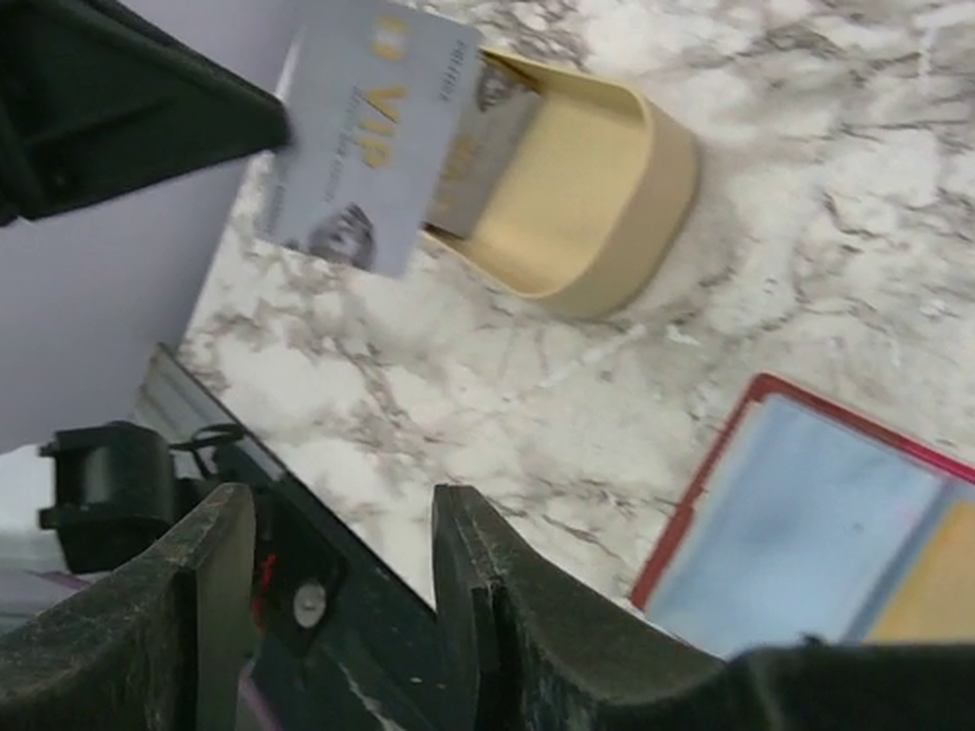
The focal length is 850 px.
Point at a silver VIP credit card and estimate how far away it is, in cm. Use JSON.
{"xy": [380, 85], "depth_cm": 25.8}
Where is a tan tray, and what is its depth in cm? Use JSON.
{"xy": [563, 198], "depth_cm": 43.1}
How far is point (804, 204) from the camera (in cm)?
32.9
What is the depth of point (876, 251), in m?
0.304
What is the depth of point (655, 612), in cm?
31.2
